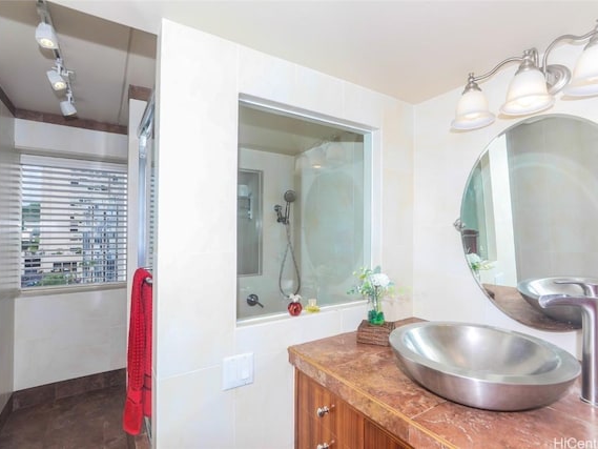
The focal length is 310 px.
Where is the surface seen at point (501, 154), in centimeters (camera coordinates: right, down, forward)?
(91, -32, 137)

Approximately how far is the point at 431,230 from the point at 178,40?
145 centimetres

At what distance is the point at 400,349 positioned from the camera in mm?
975

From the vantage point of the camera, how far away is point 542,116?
1.25 m

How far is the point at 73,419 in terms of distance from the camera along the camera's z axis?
7.55 feet

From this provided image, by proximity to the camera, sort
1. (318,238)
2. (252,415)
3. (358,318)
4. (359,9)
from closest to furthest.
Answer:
(359,9) < (252,415) < (358,318) < (318,238)

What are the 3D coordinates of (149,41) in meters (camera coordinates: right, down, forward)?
(-0.74, -0.90, 1.53)

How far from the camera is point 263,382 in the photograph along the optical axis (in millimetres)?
1237

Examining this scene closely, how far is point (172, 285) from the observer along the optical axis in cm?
106

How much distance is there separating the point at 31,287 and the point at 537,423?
10.8 ft

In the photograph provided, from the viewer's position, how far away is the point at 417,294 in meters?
1.72

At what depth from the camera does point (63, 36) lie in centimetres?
146

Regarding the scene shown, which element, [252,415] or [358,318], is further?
[358,318]

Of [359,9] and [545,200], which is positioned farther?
[545,200]

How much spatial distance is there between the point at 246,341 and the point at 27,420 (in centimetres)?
228

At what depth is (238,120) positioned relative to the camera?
1.21 meters

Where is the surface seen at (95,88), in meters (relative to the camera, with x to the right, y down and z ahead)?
(-1.34, -0.89, 2.04)

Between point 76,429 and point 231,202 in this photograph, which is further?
point 76,429

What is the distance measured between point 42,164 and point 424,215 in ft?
9.94

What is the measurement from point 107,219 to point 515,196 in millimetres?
3129

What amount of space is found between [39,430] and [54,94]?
7.62ft

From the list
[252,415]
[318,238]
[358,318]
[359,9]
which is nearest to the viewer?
[359,9]

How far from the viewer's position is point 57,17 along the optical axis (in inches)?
52.4
